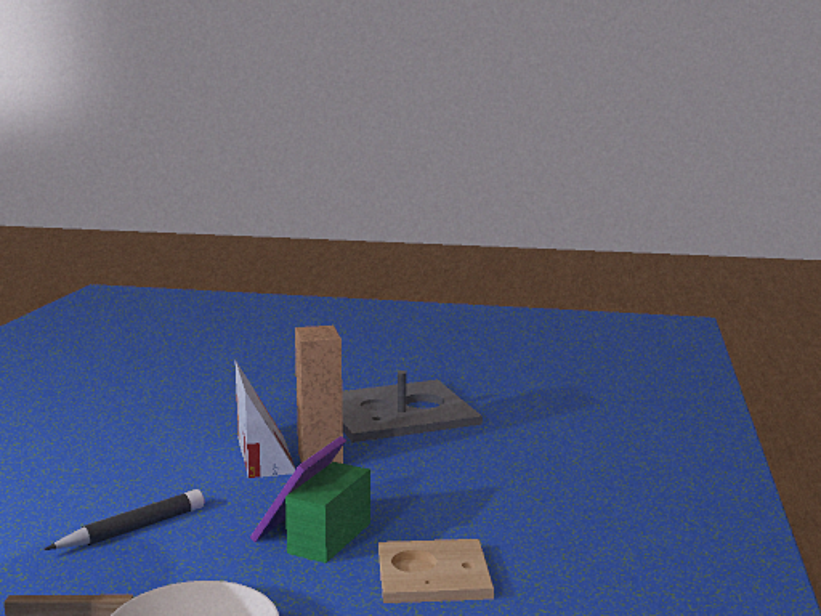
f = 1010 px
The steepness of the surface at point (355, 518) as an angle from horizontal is 90 deg.
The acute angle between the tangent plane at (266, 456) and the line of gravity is 0 deg.
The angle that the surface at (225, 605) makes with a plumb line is 30 deg.
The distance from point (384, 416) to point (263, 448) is 151 mm.
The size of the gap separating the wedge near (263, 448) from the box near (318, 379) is 6 mm.
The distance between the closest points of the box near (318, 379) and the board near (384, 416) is 22 mm.
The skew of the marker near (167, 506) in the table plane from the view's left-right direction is 42 deg.
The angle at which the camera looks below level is 15 deg.
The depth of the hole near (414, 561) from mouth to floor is 7 mm.
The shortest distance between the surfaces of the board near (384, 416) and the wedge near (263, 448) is 54 mm.
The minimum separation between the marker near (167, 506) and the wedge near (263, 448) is 58 mm.
